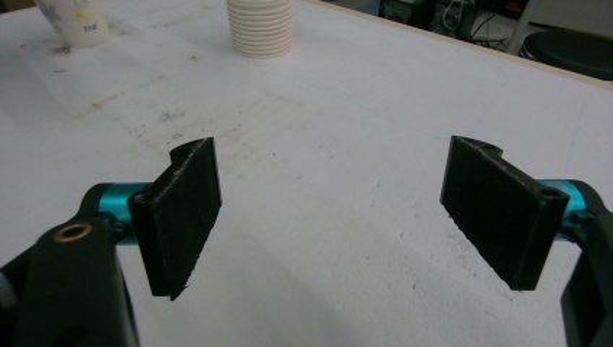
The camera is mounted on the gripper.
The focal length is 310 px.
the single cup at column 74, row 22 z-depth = 35 cm.
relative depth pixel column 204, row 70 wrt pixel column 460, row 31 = -120 cm.
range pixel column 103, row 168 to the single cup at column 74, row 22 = 23 cm.
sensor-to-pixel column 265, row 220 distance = 20 cm.
